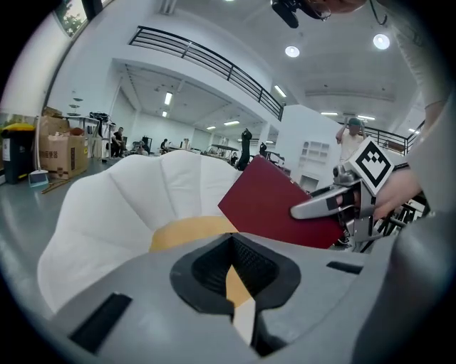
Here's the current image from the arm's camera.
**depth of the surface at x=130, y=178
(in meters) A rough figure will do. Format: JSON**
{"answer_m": 0.31}

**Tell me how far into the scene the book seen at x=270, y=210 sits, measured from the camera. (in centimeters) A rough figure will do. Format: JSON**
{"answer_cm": 20}

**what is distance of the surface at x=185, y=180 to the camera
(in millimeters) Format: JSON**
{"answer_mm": 521}

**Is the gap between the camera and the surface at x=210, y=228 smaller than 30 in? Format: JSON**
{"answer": true}

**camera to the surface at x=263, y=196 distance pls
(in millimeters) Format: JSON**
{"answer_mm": 213}

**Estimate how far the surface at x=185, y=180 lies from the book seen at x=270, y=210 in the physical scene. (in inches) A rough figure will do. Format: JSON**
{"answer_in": 17}

